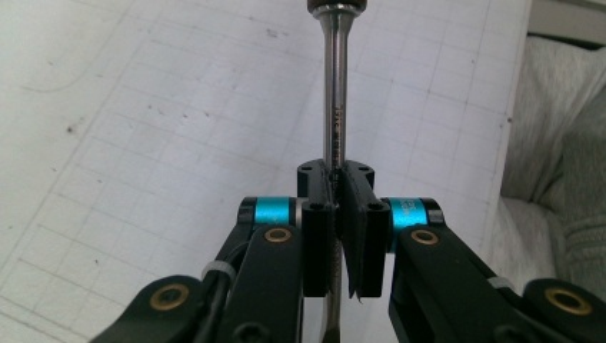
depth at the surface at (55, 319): 16 cm
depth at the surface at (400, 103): 19 cm
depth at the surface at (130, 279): 16 cm
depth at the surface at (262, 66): 20 cm
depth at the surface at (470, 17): 21 cm
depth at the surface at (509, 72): 20 cm
